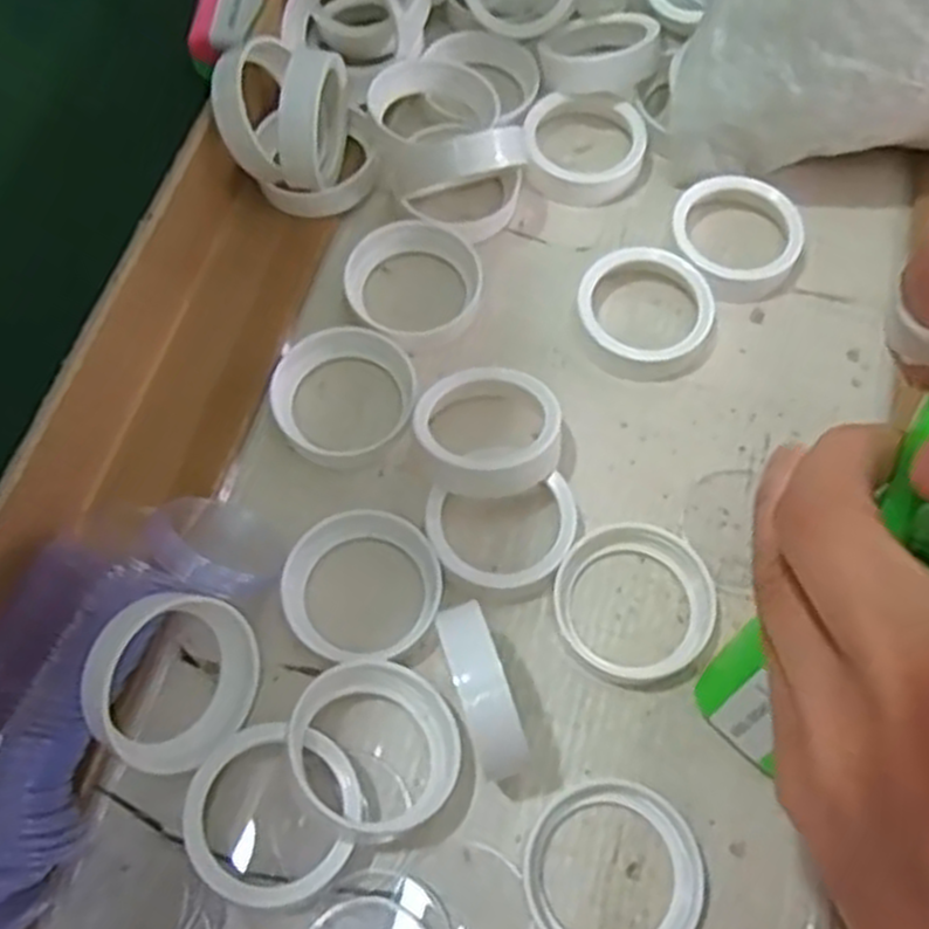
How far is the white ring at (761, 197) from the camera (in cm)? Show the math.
Opposite edges: (672, 228), (804, 228)
True size ≈ 5.4 cm
Size in the image = 804 - 672 = 132 px
Focal length ≈ 930 px
Depth = focal length · true size / size in the image = 930 · 5.4 / 132 = 38.0 cm
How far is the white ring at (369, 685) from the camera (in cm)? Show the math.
Opposite edges: (373, 659), (373, 841)
True size ≈ 5.7 cm
Size in the image = 841 - 659 = 182 px
Depth = focal length · true size / size in the image = 930 · 5.7 / 182 = 29.1 cm
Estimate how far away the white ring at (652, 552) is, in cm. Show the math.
Opposite edges: (553, 604), (718, 604)
True size ≈ 5.7 cm
Size in the image = 718 - 553 = 165 px
Depth = focal length · true size / size in the image = 930 · 5.7 / 165 = 32.1 cm
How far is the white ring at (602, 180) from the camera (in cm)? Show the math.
Opposite edges: (525, 143), (647, 143)
True size ≈ 5.2 cm
Size in the image = 647 - 525 = 122 px
Depth = focal length · true size / size in the image = 930 · 5.2 / 122 = 39.6 cm
